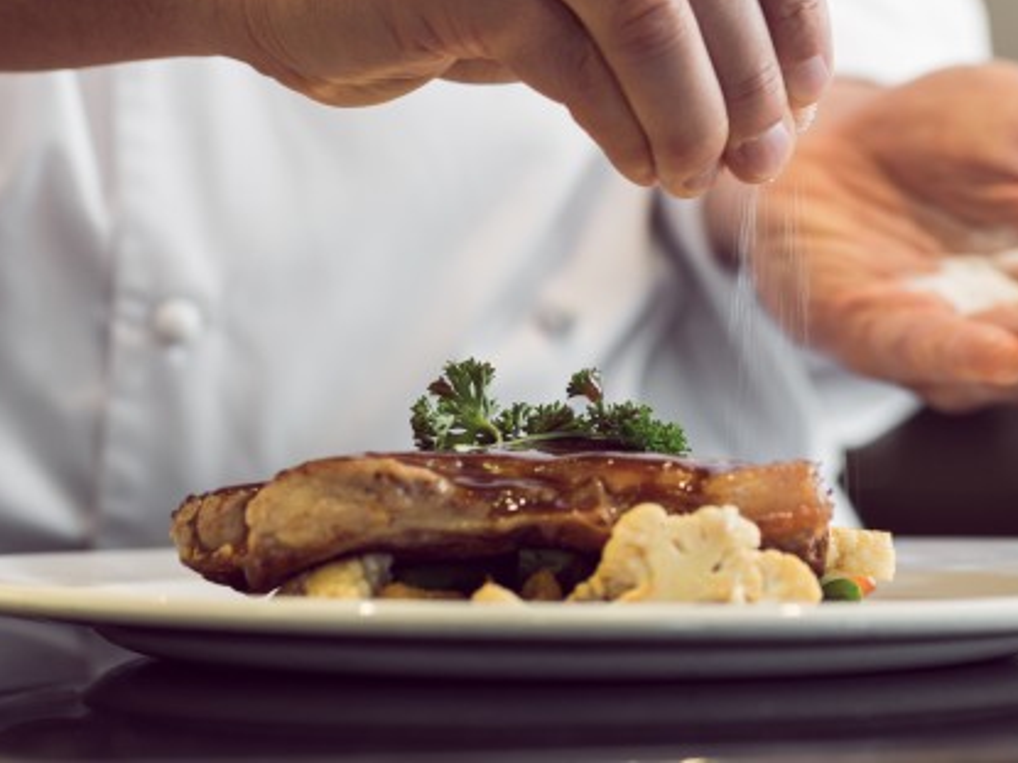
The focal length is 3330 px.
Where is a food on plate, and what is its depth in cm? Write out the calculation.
Position in the image: (531, 516)
Opposite edges: (177, 511), (889, 540)
Size in the image = sqrt((889 - 177)^2 + (540 - 511)^2) = 713 px
Real size: about 16.8 cm
Distance from the camera = focal length * real size / size in the image = 3330 * 16.8 / 713 = 78.5 cm
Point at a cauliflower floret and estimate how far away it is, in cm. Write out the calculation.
Position in the image: (695, 560)
Opposite edges: (602, 558), (810, 570)
Size in the image = sqrt((810 - 602)^2 + (570 - 558)^2) = 208 px
Real size: about 4.8 cm
Distance from the camera = focal length * real size / size in the image = 3330 * 4.8 / 208 = 76.8 cm
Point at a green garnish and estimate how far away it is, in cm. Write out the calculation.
Position in the image: (533, 423)
Opposite edges: (413, 408), (683, 430)
Size in the image = sqrt((683 - 413)^2 + (430 - 408)^2) = 271 px
Real size: about 6.9 cm
Distance from the camera = focal length * real size / size in the image = 3330 * 6.9 / 271 = 84.8 cm
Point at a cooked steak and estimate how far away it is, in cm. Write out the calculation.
Position in the image: (477, 506)
Opposite edges: (172, 526), (825, 491)
Size in the image = sqrt((825 - 172)^2 + (526 - 491)^2) = 654 px
Real size: about 15.4 cm
Distance from the camera = focal length * real size / size in the image = 3330 * 15.4 / 654 = 78.4 cm
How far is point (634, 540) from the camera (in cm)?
76.0
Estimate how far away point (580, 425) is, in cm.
84.5
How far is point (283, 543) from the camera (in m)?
0.789
